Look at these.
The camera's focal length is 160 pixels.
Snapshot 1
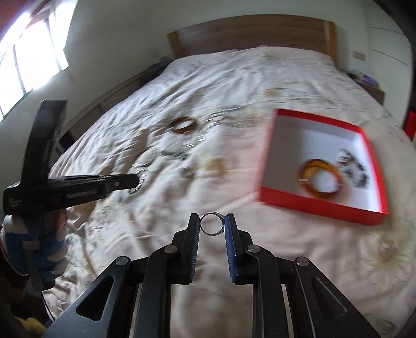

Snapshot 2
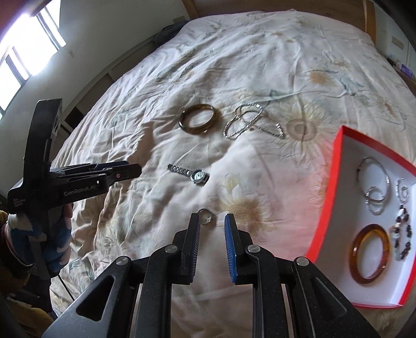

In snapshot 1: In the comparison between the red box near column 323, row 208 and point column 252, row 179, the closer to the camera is the red box near column 323, row 208.
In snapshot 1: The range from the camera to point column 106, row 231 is 9.5 inches.
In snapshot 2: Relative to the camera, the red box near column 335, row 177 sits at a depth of 5.4 inches.
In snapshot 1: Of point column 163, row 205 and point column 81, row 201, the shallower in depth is point column 81, row 201.
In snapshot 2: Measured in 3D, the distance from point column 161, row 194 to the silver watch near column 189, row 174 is 2.1 inches.
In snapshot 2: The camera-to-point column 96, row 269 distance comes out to 8.0 inches.
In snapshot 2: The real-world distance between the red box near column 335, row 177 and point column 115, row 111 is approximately 24.6 inches.
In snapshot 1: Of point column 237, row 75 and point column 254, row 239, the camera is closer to point column 254, row 239.
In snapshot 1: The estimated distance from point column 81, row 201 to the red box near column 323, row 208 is 10.1 inches.
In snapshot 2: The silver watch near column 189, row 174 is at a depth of 9.7 inches.
